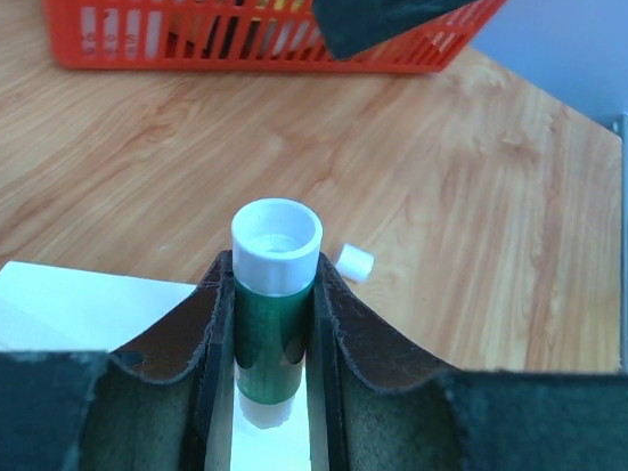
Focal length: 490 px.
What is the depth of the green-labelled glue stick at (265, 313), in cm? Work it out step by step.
Physical size ≈ 1.5 cm
Edges: (235, 313), (309, 313)
Size in the image = 309 - 235 = 74 px
Depth = focal length · physical size / size in the image = 490 · 1.5 / 74 = 9.9 cm
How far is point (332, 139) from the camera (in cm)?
40.4
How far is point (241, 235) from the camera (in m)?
0.105
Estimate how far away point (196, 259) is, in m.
0.291
